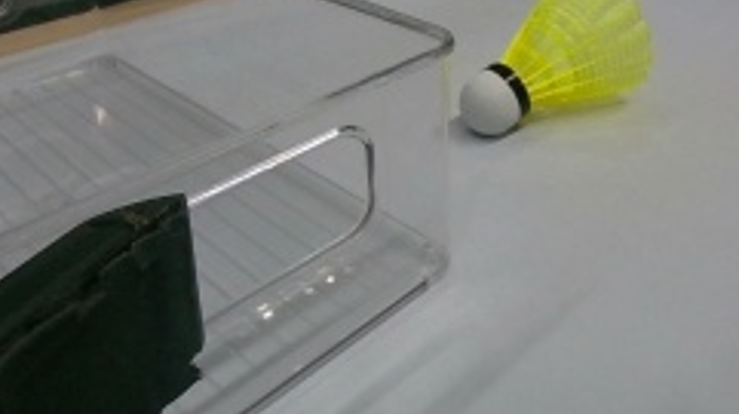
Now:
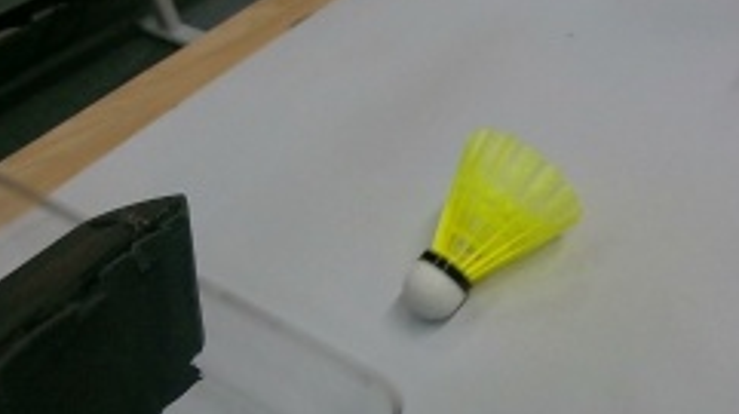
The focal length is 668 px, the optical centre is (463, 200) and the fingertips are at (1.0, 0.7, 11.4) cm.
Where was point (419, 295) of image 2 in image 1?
[477, 101]
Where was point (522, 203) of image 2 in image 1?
[595, 30]
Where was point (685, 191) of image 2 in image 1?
out of view
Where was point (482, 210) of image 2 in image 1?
[553, 29]
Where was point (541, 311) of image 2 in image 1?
[596, 146]
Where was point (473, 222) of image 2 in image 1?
[542, 40]
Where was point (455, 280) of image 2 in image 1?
[516, 94]
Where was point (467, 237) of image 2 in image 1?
[533, 55]
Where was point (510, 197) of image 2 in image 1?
[584, 21]
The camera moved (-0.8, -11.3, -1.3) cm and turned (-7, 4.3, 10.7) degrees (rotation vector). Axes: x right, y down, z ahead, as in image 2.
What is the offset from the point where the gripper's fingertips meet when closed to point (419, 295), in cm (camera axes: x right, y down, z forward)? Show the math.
Match in image 1: (477, 101)
Lens distortion: small
Without the rotation = (477, 101) rotated by (7, -4.3, -10.7) degrees = (400, 20)
Disparity in y = 20 - 295 = -275 px
Pixels from centre = 20 - 200 = -180 px
Depth = (focal length * move down - pixels from centre * move ahead) / disparity = (668 * (-11.3) - (-180) * (-1.3)) / (-275) = (-7548.4 - 234) / (-275) = -7782.4 / (-275) = 28.3 cm
Right of the camera = (x - centre x) * depth / focal length = (419 - 463) * 28.3 / 668 = -1.9 cm
Down from the camera = (y - centre y) * depth / focal length = (295 - 200) * 28.3 / 668 = 4.0 cm
From the fingertips = (right, down, depth) - fingertips = (-1.9, 4.0, 28.3) - (1.0, 0.7, 11.4) = (-2.9, 3.3, 16.9) cm
Would closing now pinch that exact spot? no
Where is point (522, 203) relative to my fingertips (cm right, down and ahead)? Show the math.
Match in image 1: (595, 30)
Lens distortion: small
Without the rotation = (595, 30) rotated by (7, -4.3, -10.7) degrees = (506, -75)
Disparity in y = -75 - 203 = -278 px
Pixels from centre = -75 - 200 = -275 px
Depth = (focal length * move down - pixels from centre * move ahead) / disparity = (668 * (-11.3) - (-275) * (-1.3)) / (-278) = (-7548.4 - 357.5) / (-278) = -7905.9 / (-278) = 28.4 cm
Right of the camera = (x - centre x) * depth / focal length = (522 - 463) * 28.4 / 668 = 2.5 cm
Down from the camera = (y - centre y) * depth / focal length = (203 - 200) * 28.4 / 668 = 0.1 cm
From the fingertips = (right, down, depth) - fingertips = (2.5, 0.1, 28.4) - (1.0, 0.7, 11.4) = (1.5, -0.6, 17.0) cm
Would closing now pinch that exact spot? no
